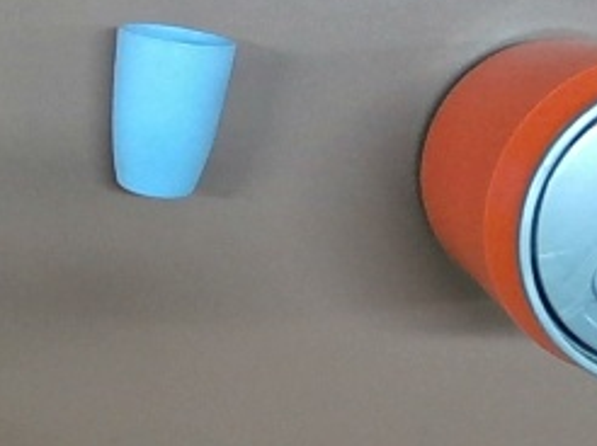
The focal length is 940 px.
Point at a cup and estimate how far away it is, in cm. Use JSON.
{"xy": [173, 69], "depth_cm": 58.0}
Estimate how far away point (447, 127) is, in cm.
60.8
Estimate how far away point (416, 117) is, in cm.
65.5
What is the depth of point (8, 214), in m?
0.67
